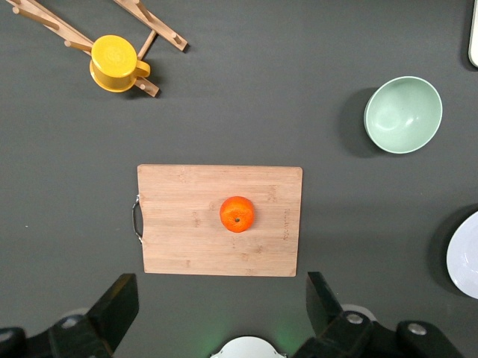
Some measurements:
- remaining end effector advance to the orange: 0.369 metres.
